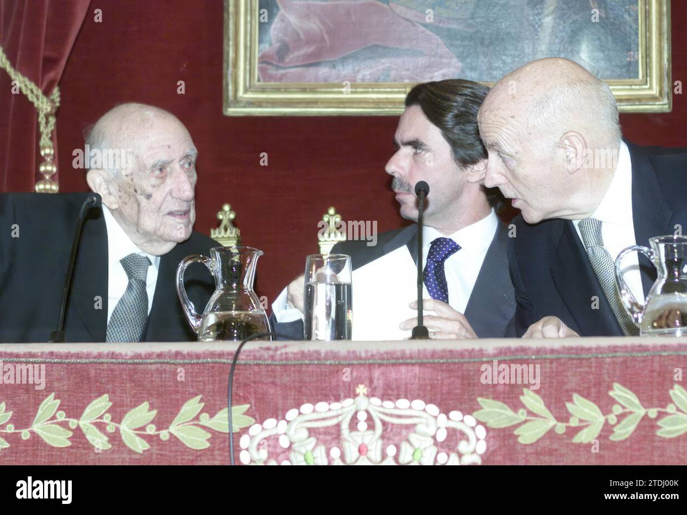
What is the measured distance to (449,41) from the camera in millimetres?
3030

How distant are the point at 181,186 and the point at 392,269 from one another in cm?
78

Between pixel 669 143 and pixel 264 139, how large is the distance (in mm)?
1413

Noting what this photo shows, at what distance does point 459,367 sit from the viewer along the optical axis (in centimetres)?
116

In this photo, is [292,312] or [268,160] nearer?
[292,312]

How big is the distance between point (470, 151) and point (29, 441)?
1.90m

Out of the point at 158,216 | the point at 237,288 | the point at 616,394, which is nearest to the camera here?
the point at 616,394

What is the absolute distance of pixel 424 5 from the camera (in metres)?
3.04

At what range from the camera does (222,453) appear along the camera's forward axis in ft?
3.79

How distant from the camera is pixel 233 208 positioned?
3.07m

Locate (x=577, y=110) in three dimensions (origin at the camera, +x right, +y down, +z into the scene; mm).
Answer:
(562, -354, 2074)

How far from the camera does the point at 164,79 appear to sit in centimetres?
311

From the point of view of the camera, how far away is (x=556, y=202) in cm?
217

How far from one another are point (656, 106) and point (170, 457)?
2357 mm

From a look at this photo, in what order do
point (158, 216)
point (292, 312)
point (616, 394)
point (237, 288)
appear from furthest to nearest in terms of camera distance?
point (158, 216), point (292, 312), point (237, 288), point (616, 394)

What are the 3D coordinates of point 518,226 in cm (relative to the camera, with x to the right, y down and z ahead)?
(50, -9, 248)

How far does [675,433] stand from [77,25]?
2593mm

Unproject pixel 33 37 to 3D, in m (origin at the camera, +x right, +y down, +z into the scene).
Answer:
(-1.07, -0.76, 2.99)

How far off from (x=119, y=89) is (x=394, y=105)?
3.27 feet

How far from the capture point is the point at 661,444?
3.62ft

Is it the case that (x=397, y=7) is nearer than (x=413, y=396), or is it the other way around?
(x=413, y=396)

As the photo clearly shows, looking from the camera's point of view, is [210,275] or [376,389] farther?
[210,275]

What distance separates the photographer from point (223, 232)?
118 inches
